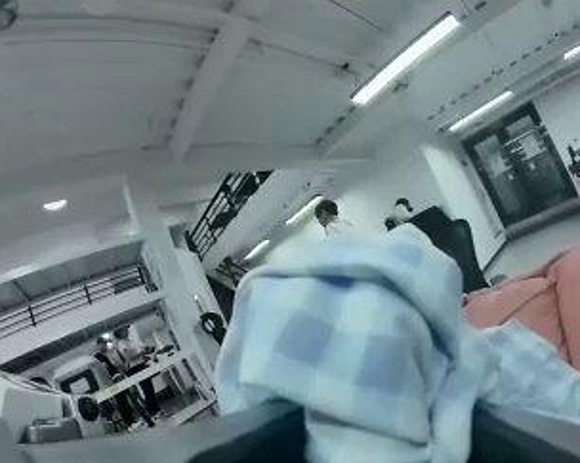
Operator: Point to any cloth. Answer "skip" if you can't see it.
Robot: (350,343)
